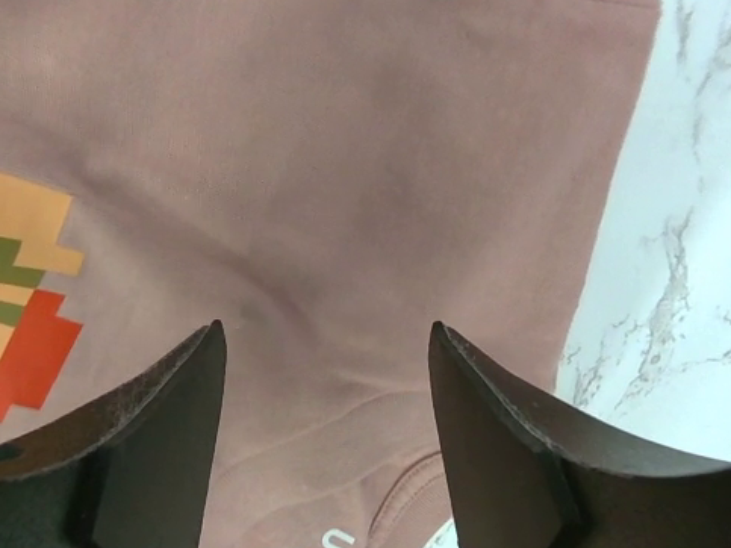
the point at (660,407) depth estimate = 25 centimetres
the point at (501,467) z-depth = 9 centimetres
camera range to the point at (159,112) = 14 centimetres
